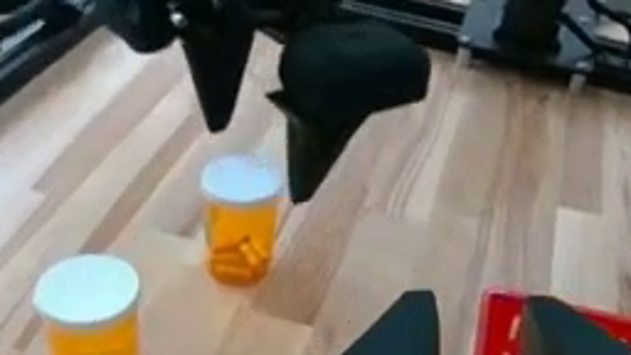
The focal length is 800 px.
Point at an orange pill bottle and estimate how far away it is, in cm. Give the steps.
Pixel: (85, 292)
Edges: (51, 344), (136, 320)
Span in the image = √((136 − 51)² + (344 − 320)²) = 88 px
Real span ≈ 3.8 cm
Distance from the camera = focal length × real span / span in the image = 800 × 3.8 / 88 = 34.5 cm
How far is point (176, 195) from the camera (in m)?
0.526
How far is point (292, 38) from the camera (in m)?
0.347
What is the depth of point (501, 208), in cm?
57.1
